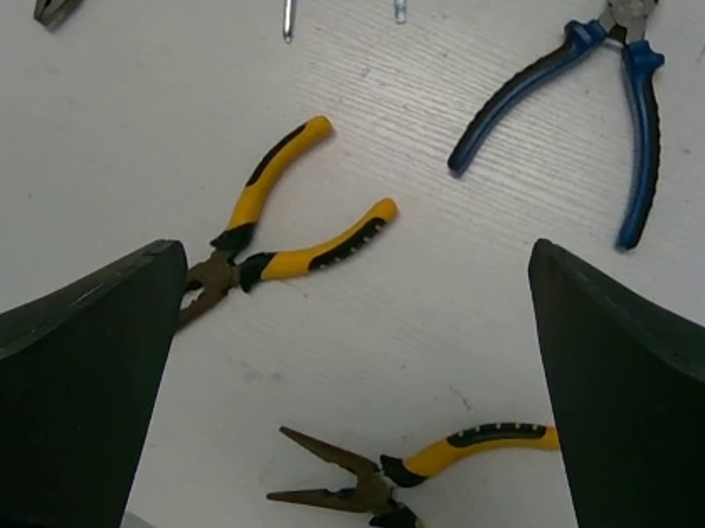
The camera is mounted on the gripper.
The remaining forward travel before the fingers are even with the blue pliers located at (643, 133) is 15.8 cm.
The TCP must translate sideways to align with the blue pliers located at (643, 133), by 14.1 cm right.
